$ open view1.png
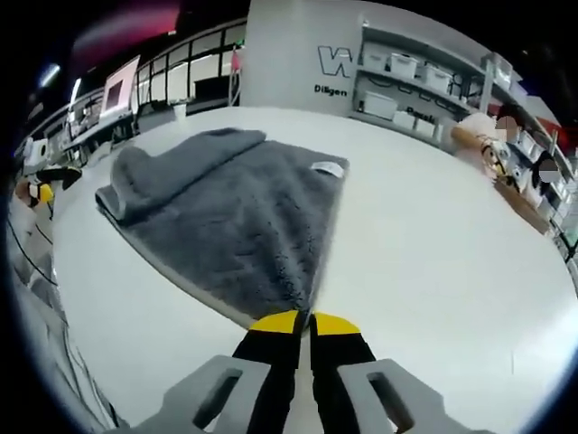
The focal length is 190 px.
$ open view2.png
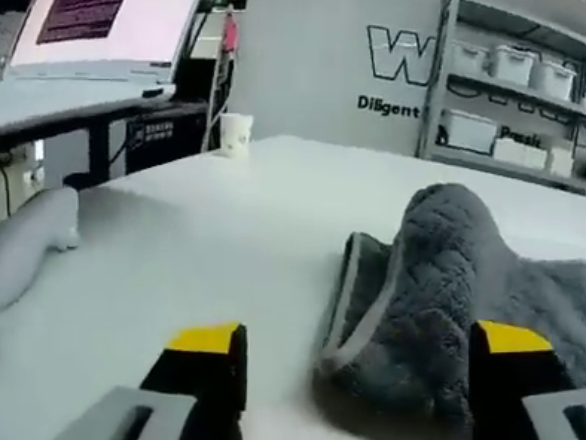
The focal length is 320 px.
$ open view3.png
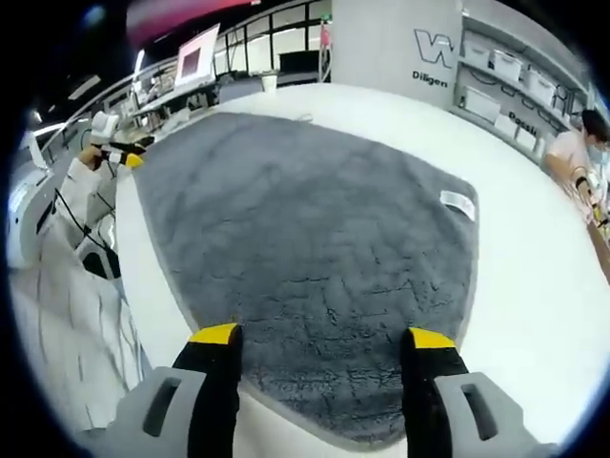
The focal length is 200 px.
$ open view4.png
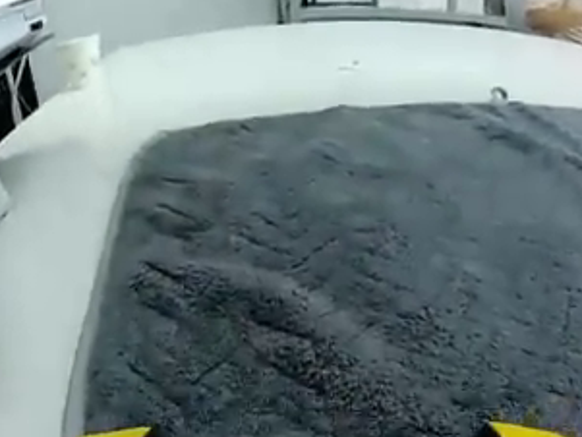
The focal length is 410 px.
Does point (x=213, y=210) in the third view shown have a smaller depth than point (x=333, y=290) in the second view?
yes

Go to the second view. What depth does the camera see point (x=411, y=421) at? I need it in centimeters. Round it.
approx. 13 cm

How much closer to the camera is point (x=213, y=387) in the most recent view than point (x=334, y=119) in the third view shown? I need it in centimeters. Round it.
25 cm

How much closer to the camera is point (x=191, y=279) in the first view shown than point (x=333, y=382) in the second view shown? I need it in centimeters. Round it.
4 cm

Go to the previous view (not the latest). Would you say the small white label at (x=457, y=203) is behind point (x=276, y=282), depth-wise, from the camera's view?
yes

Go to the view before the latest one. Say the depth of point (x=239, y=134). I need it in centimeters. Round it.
approx. 34 cm

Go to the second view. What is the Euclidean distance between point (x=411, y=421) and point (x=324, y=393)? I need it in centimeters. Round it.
approx. 5 cm

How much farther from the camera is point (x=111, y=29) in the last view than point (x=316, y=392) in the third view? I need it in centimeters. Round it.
255 cm

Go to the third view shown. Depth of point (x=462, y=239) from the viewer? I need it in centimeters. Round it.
approx. 16 cm

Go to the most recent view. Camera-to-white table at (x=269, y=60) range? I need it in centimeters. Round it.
approx. 60 cm

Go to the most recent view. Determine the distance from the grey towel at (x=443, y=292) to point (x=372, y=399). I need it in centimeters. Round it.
approx. 6 cm

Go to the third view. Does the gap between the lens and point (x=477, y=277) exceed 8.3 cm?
yes

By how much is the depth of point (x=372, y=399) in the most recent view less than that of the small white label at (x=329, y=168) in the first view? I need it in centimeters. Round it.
16 cm

